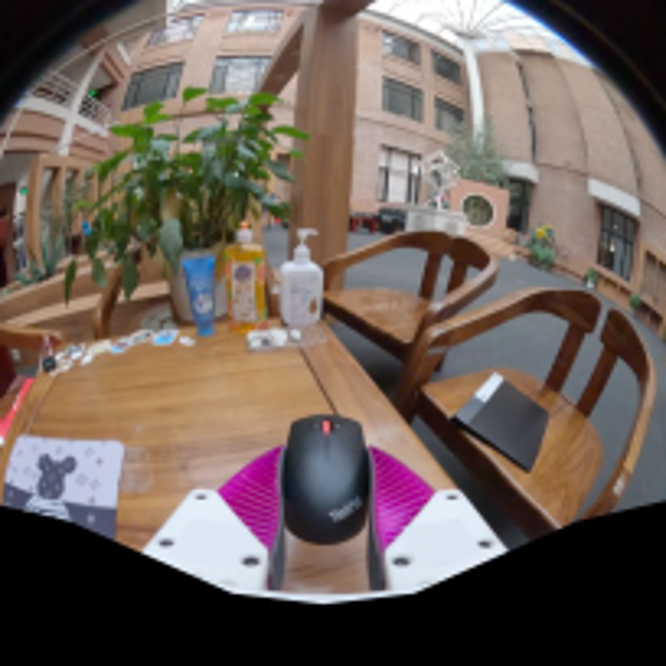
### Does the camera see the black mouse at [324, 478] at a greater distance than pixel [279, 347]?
no

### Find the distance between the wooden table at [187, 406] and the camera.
around 360 mm

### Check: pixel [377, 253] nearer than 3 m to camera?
yes

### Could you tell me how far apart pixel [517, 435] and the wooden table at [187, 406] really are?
around 688 mm

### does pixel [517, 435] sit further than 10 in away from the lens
yes

